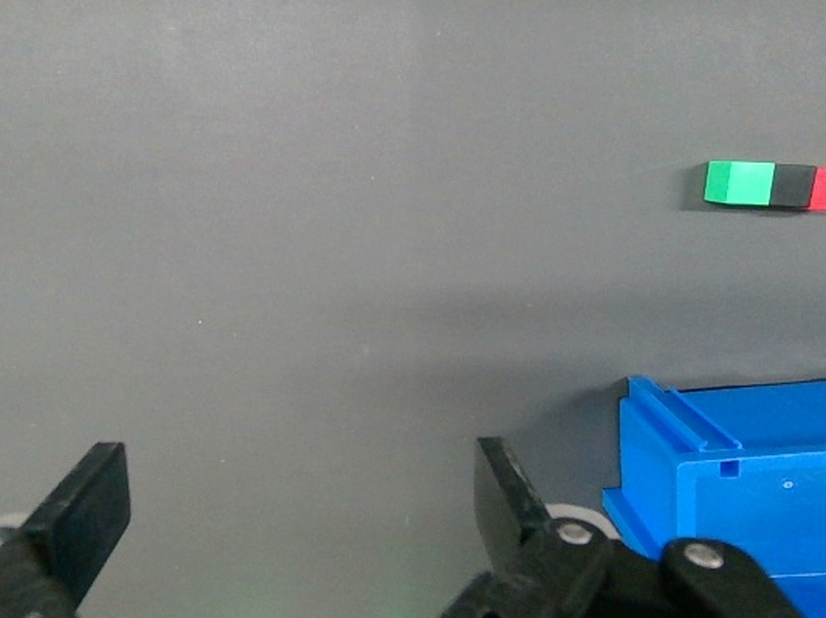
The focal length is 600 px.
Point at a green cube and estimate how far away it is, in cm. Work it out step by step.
Position in the image: (733, 183)
Endpoints: (738, 203), (740, 161)
Size in pixels = √((740 - 738)² + (203 - 161)²) = 42 px
Physical size ≈ 3.4 cm
Depth = focal length · physical size / size in pixels = 600 · 3.4 / 42 = 48.6 cm
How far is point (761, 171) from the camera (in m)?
0.487
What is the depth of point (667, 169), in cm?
52.7
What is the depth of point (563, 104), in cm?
52.1
